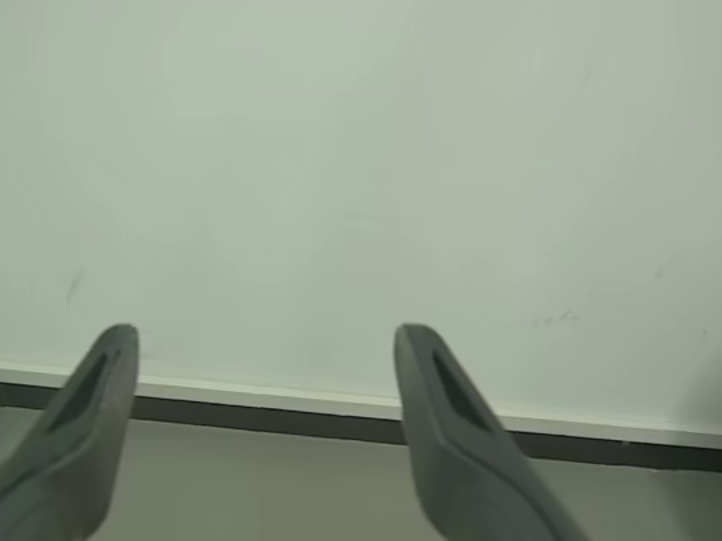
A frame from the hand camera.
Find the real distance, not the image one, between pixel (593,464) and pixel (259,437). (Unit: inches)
about 17.2 in
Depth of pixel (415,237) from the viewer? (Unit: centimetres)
about 72.3 cm
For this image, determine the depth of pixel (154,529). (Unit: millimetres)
about 654 mm
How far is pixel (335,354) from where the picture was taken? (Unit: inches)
about 30.6 in
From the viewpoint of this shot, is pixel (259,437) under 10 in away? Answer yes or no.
no
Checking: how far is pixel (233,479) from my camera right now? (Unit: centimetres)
about 73.9 cm
